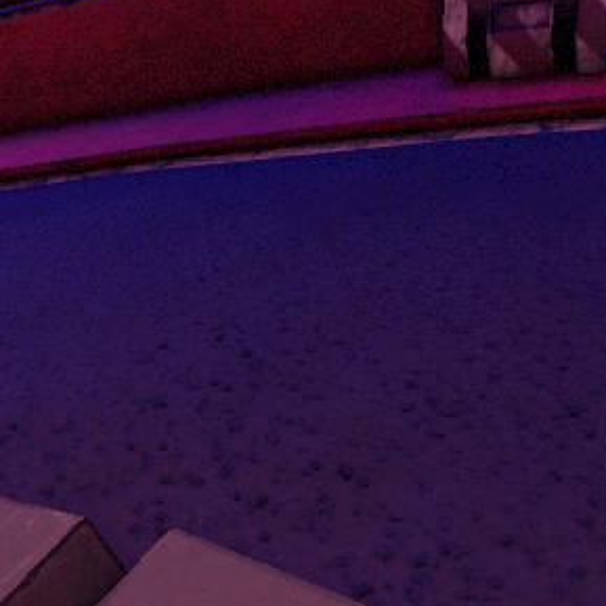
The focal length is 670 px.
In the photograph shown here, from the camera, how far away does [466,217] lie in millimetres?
4042

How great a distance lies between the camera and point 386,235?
4131 mm

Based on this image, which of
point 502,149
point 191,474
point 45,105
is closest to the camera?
point 191,474

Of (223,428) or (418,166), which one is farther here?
(418,166)

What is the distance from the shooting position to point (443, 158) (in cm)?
504

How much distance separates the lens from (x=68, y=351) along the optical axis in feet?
13.1

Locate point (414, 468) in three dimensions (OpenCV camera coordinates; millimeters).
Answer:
(401, 598, 2304)

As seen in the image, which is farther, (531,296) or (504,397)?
(531,296)

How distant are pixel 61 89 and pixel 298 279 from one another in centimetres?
648

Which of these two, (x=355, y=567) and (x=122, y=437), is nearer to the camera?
(x=355, y=567)

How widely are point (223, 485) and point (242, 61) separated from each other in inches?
254

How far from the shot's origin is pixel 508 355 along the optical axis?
2723mm

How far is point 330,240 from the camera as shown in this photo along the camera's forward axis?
4.31m

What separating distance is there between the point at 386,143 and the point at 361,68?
81.4 inches

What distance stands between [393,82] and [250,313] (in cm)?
393

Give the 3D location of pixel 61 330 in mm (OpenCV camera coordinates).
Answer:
(-1389, 207, 4262)

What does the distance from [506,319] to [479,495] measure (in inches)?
42.8

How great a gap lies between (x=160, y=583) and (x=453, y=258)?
2.88 m

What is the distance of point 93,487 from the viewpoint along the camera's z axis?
9.15 feet

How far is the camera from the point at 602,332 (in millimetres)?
2667

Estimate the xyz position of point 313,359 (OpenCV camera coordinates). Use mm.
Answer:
(64, 282, 3149)

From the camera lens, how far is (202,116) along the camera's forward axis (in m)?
7.76

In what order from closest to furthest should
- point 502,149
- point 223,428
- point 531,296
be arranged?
point 223,428 < point 531,296 < point 502,149
